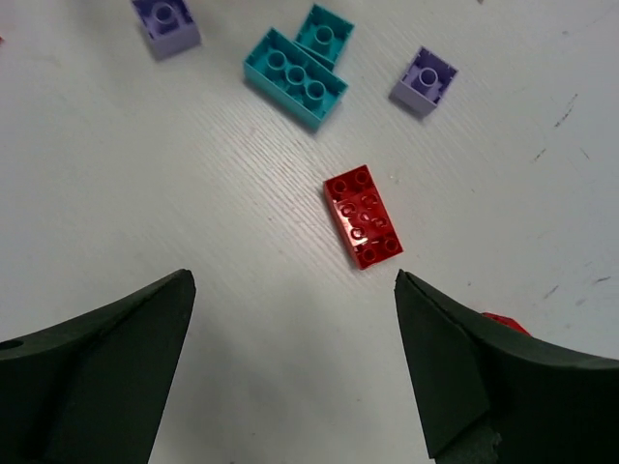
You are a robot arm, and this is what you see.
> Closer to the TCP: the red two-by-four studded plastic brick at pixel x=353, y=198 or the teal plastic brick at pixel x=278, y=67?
The red two-by-four studded plastic brick.
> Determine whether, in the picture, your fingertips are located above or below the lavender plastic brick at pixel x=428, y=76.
In the picture, the fingertips are below the lavender plastic brick at pixel x=428, y=76.
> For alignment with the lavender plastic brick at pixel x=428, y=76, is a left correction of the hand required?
No
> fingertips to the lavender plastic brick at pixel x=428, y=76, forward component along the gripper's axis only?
It's 17.1 cm.
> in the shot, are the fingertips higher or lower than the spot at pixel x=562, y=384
The fingertips are higher in the shot.
